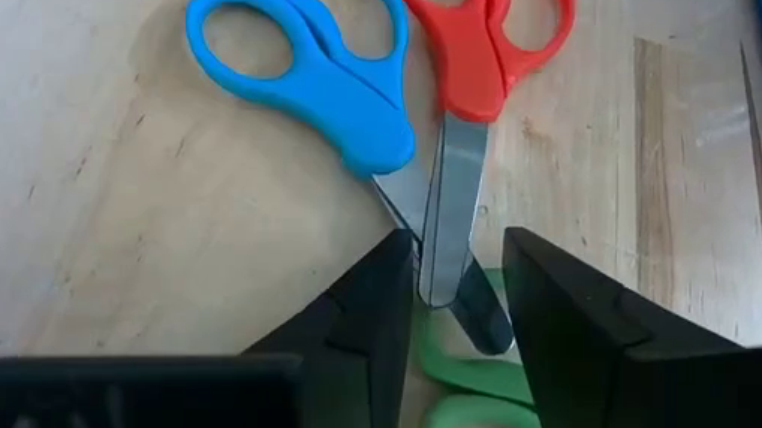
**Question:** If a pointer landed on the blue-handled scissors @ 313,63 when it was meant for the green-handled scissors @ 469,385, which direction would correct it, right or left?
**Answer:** right

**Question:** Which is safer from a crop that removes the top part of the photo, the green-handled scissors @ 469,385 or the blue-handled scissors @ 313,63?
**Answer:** the green-handled scissors

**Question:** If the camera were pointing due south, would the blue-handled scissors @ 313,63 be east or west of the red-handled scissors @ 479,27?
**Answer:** east

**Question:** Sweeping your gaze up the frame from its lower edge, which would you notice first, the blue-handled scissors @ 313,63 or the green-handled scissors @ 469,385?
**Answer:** the green-handled scissors

